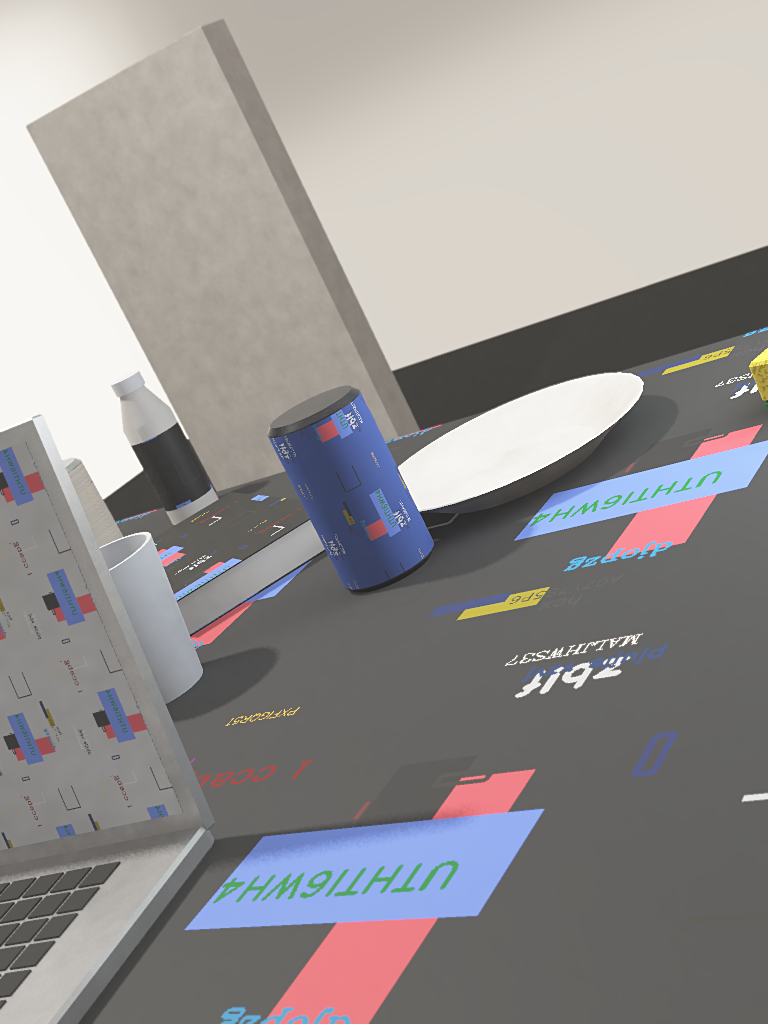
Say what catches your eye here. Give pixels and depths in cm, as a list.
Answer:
- bottle (162, 449): 136.5 cm
- can (351, 489): 92.7 cm

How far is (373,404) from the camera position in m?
4.122

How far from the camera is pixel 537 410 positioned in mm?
1121

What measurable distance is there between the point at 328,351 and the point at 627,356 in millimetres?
1307

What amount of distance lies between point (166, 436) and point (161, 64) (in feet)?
9.279

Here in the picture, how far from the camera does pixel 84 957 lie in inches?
25.07

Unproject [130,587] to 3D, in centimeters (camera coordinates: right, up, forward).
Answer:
(-15.6, -4.6, 90.8)

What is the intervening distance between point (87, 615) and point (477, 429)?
0.498 m

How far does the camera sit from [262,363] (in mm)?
4242

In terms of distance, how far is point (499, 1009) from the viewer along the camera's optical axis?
493 mm

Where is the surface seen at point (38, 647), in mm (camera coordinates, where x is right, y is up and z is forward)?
(-168, -66, 719)

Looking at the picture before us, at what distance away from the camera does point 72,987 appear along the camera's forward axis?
617 millimetres

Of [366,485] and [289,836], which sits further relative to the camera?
[366,485]

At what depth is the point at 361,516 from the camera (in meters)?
0.932

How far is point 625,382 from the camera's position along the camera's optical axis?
1.055 metres

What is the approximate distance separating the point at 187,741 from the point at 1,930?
0.183 m

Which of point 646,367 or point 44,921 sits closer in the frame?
point 44,921

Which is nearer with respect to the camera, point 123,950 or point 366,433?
point 123,950
